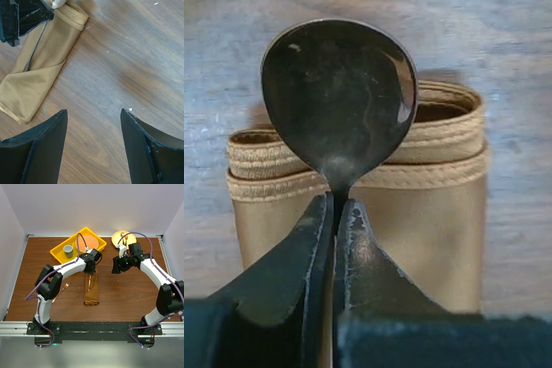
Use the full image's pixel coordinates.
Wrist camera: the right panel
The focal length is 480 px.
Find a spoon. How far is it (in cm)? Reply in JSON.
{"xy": [339, 97], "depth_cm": 11.9}
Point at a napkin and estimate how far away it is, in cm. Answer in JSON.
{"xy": [436, 226], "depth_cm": 16.2}
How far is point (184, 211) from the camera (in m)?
0.181
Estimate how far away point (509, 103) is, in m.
0.172
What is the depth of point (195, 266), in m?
0.189
